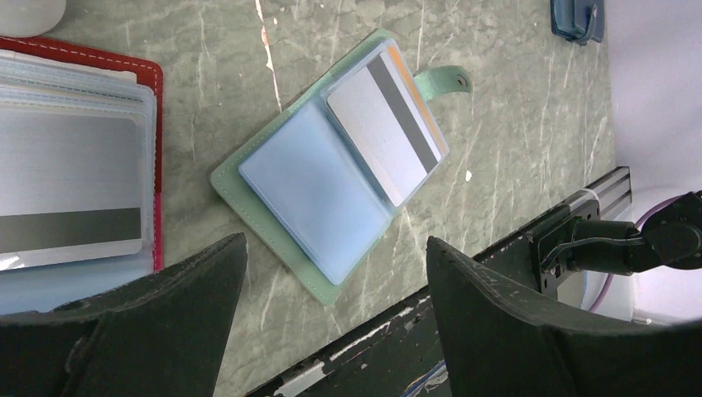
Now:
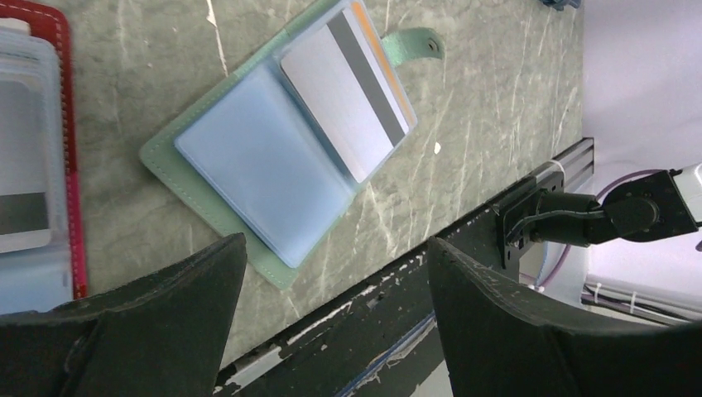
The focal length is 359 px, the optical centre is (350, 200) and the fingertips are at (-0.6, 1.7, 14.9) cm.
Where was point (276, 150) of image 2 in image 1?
[322, 176]
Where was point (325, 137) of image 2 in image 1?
[365, 164]
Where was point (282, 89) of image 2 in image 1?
[328, 122]
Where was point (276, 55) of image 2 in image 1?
[322, 93]
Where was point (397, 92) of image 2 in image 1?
[430, 123]
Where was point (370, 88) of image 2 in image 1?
[405, 120]
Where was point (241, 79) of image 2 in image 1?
[293, 114]
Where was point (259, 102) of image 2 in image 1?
[308, 133]
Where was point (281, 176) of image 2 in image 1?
[326, 199]
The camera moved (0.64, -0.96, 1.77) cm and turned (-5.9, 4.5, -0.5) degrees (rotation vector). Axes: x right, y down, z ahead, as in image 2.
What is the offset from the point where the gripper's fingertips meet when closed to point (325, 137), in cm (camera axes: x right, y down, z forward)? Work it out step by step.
Match in image 1: (365, 164)
Lens distortion: small
Without the rotation = (365, 164) rotated by (5.9, -4.5, 0.5) degrees = (337, 126)
Disparity in x = 337 - 325 = 12 px
Pixels from centre = 337 - 350 = -13 px
Depth = (focal length · move right - pixels from centre · move ahead) / disparity = (359 · 0.64 - (-13) · 1.77) / 12 = (229.76 - (-23.01)) / 12 = 252.77 / 12 = 21.1 cm
Right of the camera = (x - centre x) · depth / focal length = (325 - 350) · 21.1 / 359 = -1.5 cm
Down from the camera = (y - centre y) · depth / focal length = (137 - 200) · 21.1 / 359 = -3.7 cm
Offset = (right, down, depth) - fingertips = (-1.5, -3.7, 21.1) - (-0.6, 1.7, 14.9) = (-0.9, -5.4, 6.2) cm
If I closed now, would that point be between the fingertips? no
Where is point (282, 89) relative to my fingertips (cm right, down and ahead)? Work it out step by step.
Match in image 1: (328, 122)
Lens distortion: small
Without the rotation = (328, 122) rotated by (5.9, -4.5, 0.5) degrees = (299, 81)
Disparity in x = 299 - 282 = 17 px
Pixels from centre = 299 - 350 = -51 px
Depth = (focal length · move right - pixels from centre · move ahead) / disparity = (359 · 0.64 - (-51) · 1.77) / 17 = (229.76 - (-90.27)) / 17 = 320.03 / 17 = 18.8 cm
Right of the camera = (x - centre x) · depth / focal length = (282 - 350) · 18.8 / 359 = -3.6 cm
Down from the camera = (y - centre y) · depth / focal length = (89 - 200) · 18.8 / 359 = -5.8 cm
Offset = (right, down, depth) - fingertips = (-3.6, -5.8, 18.8) - (-0.6, 1.7, 14.9) = (-3.0, -7.5, 3.9) cm
If I closed now, would that point be between the fingertips? no
